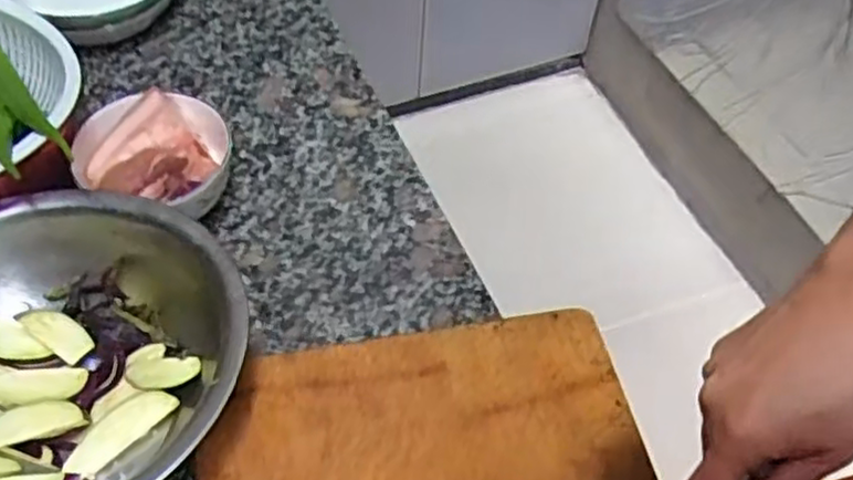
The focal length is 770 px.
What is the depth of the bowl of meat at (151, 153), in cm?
63.7
